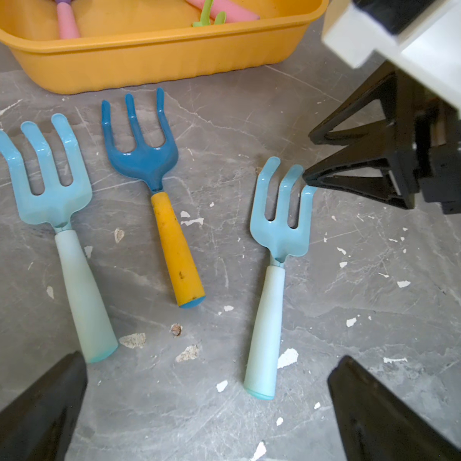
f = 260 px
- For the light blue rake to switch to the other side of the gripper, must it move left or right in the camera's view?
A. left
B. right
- A
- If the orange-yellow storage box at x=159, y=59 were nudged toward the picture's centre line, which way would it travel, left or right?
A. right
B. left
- A
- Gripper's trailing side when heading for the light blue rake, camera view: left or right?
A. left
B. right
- A
